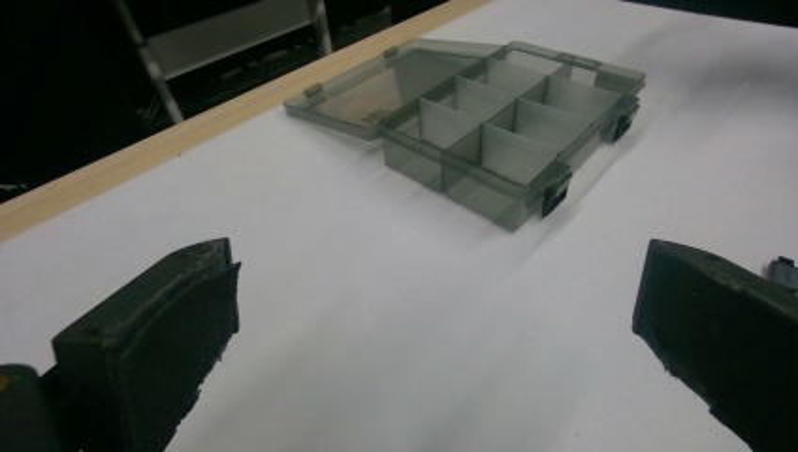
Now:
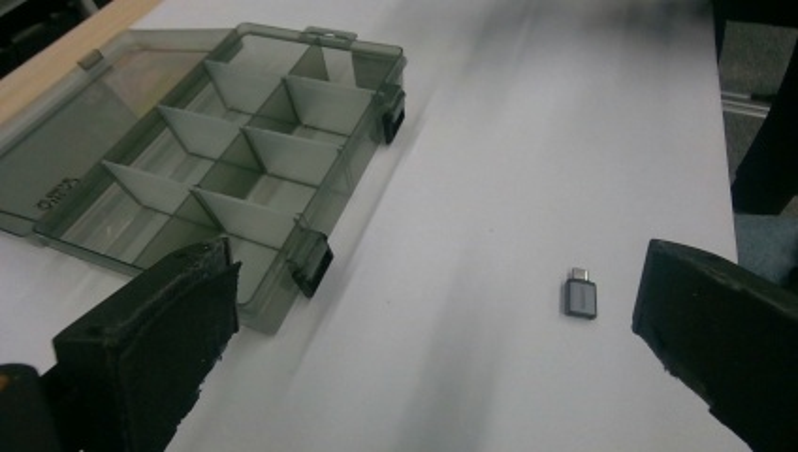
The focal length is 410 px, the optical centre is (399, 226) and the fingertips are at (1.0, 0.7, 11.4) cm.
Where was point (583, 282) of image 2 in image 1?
[791, 266]
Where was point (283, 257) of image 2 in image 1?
[546, 173]
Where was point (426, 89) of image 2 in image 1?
[647, 114]
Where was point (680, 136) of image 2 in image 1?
out of view
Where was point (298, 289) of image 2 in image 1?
[542, 203]
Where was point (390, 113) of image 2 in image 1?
[626, 116]
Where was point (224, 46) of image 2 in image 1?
[498, 53]
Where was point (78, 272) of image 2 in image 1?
[375, 165]
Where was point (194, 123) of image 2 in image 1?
[479, 90]
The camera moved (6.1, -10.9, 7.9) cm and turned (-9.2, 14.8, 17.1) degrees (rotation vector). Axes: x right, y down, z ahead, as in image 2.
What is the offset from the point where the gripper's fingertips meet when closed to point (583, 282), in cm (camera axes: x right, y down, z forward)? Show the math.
In image 1: (791, 266)
Lens distortion: small
Corrected for the turn = (791, 266) rotated by (9.2, -14.8, -17.1) degrees = (618, 115)
Parallax in y = 115 - 282 = -167 px
Pixels from centre = 115 - 226 = -111 px
Depth = (focal length × move down - pixels from centre × move ahead) / parallax = (410 × (-10.9) - (-111) × 7.9) / (-167) = (-4469 - (-876.9)) / (-167) = -3592.1 / (-167) = 21.5 cm
Right of the camera = (x - centre x) × depth / focal length = (583 - 399) × 21.5 / 410 = 9.6 cm
Down from the camera = (y - centre y) × depth / focal length = (282 - 226) × 21.5 / 410 = 2.9 cm
Offset = (right, down, depth) - fingertips = (9.6, 2.9, 21.5) - (1.0, 0.7, 11.4) = (8.6, 2.2, 10.1) cm
Would closing now pinch that exact spot? no
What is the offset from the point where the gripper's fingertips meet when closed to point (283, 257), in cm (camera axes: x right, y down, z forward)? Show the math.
In image 1: (546, 173)
Lens distortion: small
Corrected for the turn = (546, 173) rotated by (9.2, -14.8, -17.1) degrees = (408, 84)
Parallax in y = 84 - 257 = -173 px
Pixels from centre = 84 - 226 = -142 px
Depth = (focal length × move down - pixels from centre × move ahead) / parallax = (410 × (-10.9) - (-142) × 7.9) / (-173) = (-4469 - (-1121.8)) / (-173) = -3347.2 / (-173) = 19.3 cm
Right of the camera = (x - centre x) × depth / focal length = (283 - 399) × 19.3 / 410 = -5.5 cm
Down from the camera = (y - centre y) × depth / focal length = (257 - 226) × 19.3 / 410 = 1.5 cm
Offset = (right, down, depth) - fingertips = (-5.5, 1.5, 19.3) - (1.0, 0.7, 11.4) = (-6.5, 0.8, 7.9) cm
Would closing now pinch that exact spot? no
